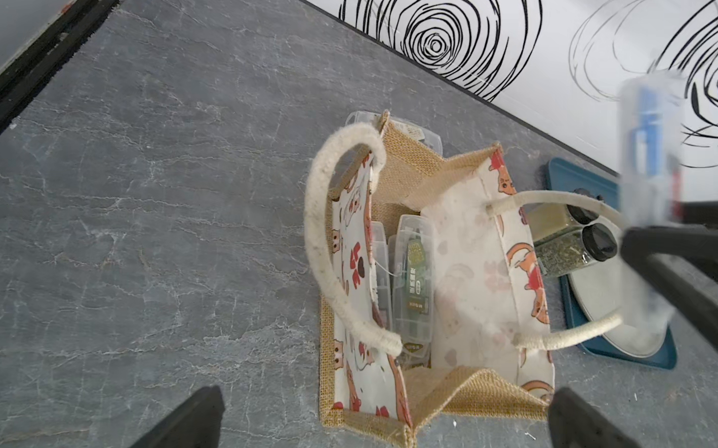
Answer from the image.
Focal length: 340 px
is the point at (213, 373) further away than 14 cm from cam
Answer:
yes
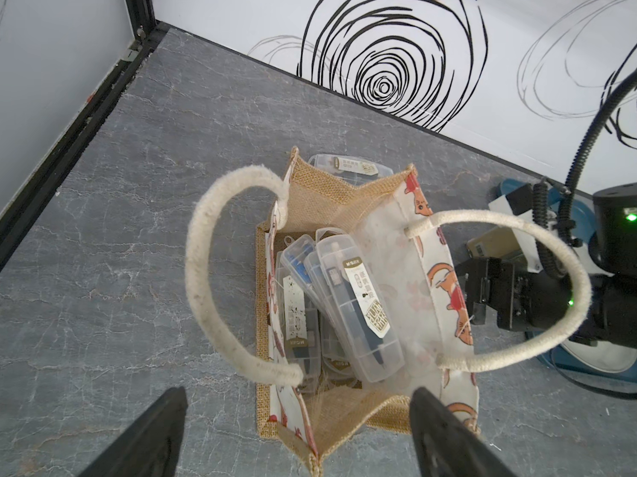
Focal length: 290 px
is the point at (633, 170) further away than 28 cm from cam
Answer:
yes
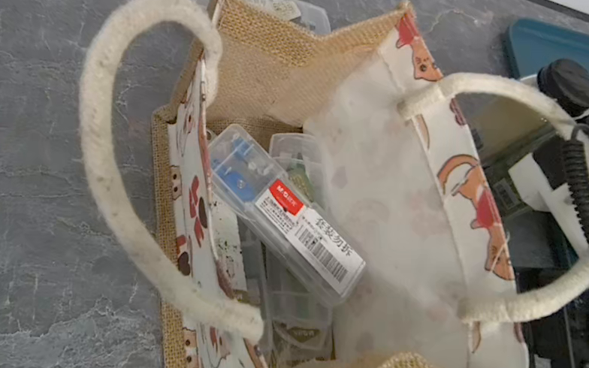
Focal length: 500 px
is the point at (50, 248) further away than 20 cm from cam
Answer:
yes
